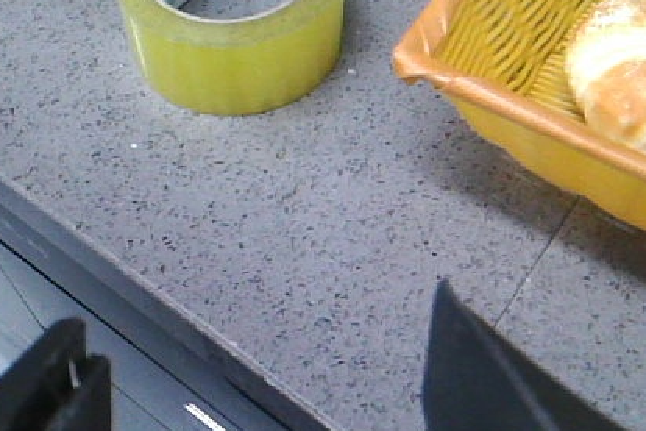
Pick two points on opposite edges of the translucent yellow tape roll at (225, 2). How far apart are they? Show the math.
Actual size ≈ 10.2 cm
Endpoints: (119, 2), (342, 2)
Apparent size = 342 - 119 = 223 px
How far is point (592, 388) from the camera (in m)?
0.285
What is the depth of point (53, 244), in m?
0.387
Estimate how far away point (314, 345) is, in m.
0.300
